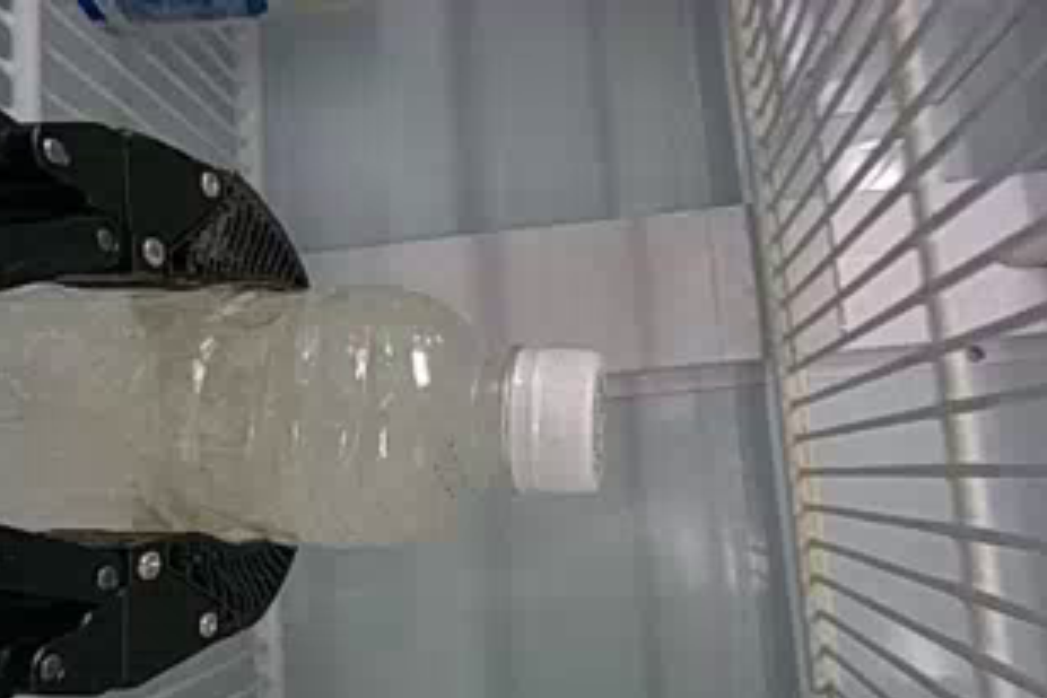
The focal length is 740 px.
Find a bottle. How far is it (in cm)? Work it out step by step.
Location: (391, 415)
Edges: (262, 293), (262, 537)
Span in the image = 537 - 293 = 244 px
Real span ~ 5.0 cm
Depth = focal length * real span / span in the image = 740 * 5.0 / 244 = 15.2 cm
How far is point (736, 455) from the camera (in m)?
0.388
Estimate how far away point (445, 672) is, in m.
0.387
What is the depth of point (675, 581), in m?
0.382
